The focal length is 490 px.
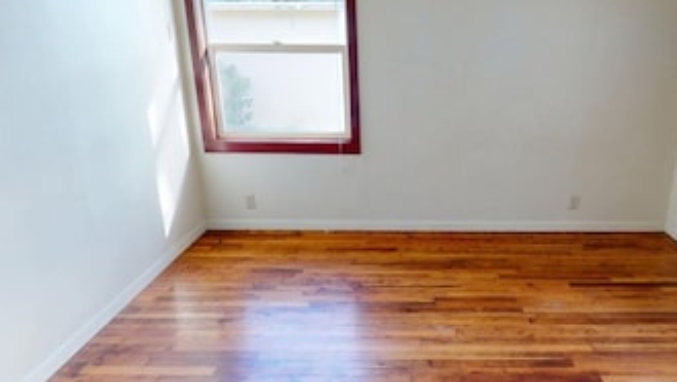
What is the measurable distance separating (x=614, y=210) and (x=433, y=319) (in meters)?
1.88

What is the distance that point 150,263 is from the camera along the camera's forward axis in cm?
327

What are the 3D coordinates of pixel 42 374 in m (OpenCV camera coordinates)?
(-1.23, 0.79, 2.38)

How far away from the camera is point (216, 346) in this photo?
2.55 meters

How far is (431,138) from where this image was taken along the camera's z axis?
352cm

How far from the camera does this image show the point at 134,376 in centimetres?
238

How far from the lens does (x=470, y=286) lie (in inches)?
114

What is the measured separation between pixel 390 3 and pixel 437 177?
4.15 feet

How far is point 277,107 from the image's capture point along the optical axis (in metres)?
3.72

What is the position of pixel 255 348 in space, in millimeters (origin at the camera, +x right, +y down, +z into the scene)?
(-365, 754, 2494)

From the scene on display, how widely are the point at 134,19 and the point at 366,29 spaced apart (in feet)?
4.49

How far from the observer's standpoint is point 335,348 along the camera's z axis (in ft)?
7.97

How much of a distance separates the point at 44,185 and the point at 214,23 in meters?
1.70

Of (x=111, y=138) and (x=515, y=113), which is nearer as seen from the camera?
(x=111, y=138)

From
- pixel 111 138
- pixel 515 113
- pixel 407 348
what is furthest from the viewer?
pixel 515 113

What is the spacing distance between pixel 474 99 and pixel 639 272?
1.58m

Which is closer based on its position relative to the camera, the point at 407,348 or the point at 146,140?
the point at 407,348

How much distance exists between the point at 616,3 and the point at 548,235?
5.53ft

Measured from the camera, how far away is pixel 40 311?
2.39 m

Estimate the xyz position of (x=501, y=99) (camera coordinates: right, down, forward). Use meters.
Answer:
(1.18, -0.65, 3.34)

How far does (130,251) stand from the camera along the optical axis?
306cm

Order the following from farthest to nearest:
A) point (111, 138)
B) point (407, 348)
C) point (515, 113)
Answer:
point (515, 113), point (111, 138), point (407, 348)

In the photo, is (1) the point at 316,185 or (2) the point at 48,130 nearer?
(2) the point at 48,130
